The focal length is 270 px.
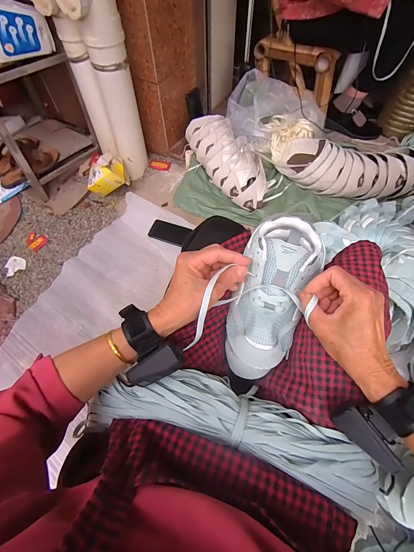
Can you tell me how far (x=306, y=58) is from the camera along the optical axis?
909mm

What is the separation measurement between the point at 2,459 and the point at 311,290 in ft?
1.16

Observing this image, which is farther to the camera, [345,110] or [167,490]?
[345,110]

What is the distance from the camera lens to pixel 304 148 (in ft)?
3.12

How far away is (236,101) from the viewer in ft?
3.52

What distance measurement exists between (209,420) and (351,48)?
3.604 ft

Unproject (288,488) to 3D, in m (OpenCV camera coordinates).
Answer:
(0.084, 0.217, 0.276)

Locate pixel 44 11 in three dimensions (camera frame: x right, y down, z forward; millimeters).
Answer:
(-443, -722, 737)

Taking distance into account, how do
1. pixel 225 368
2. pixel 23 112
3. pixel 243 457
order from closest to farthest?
pixel 243 457, pixel 225 368, pixel 23 112

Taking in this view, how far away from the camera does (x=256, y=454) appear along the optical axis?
0.30m

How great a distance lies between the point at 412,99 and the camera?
0.96 m

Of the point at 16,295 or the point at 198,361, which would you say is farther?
the point at 16,295

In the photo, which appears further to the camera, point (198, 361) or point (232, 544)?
point (198, 361)

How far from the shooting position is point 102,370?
0.33 metres

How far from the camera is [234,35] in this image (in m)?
1.10

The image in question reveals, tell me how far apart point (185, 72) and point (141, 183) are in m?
0.42

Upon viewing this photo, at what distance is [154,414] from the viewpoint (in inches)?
12.95

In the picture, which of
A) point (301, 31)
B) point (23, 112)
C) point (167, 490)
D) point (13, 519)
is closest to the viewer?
point (13, 519)

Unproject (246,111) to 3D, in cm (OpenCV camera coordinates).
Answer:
(15.7, -65.9, 108.0)

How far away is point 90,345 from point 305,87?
1.14m

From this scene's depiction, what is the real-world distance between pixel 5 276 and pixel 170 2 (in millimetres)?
1005

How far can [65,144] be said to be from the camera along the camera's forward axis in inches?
45.17

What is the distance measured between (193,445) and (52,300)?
776 millimetres
